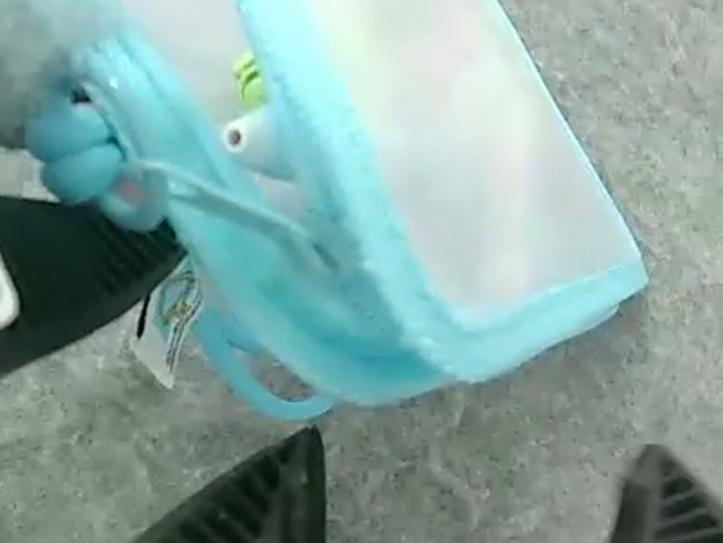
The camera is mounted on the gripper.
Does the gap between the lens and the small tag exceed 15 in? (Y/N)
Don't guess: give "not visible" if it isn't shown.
N

